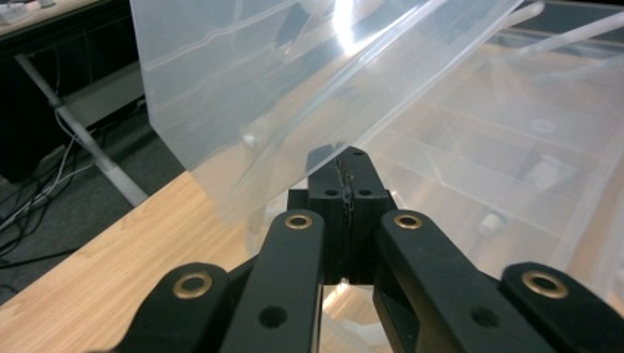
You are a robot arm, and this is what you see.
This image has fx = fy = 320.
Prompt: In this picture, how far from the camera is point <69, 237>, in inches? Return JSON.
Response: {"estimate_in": 50.4}

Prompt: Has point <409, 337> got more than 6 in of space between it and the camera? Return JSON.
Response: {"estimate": false}

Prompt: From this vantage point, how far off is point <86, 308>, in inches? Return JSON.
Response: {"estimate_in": 12.1}

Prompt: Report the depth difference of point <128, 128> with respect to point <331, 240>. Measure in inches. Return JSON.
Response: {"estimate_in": 67.3}

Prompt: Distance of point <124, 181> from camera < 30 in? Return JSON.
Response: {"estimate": false}

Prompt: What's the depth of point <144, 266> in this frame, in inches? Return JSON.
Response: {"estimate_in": 13.0}

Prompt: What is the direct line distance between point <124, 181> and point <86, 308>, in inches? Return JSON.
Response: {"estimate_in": 50.9}

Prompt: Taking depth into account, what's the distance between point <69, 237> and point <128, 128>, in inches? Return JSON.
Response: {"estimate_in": 29.0}

